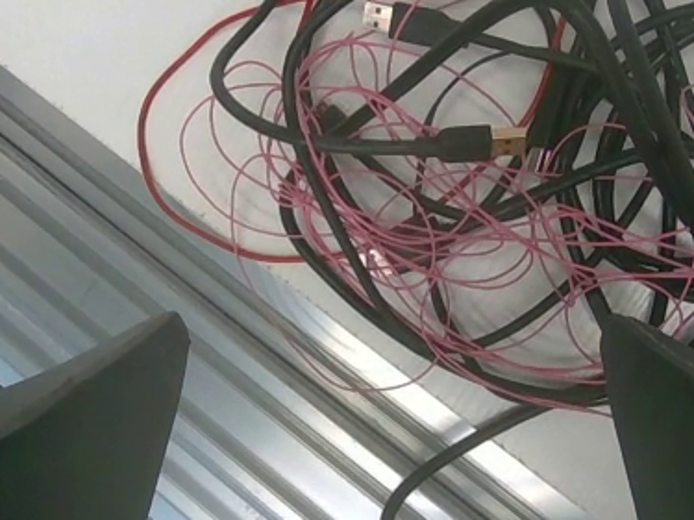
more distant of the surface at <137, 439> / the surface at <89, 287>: the surface at <89, 287>
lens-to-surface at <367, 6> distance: 33.3 centimeters
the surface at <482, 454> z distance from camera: 34.3 centimeters
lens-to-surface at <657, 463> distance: 11.6 centimeters
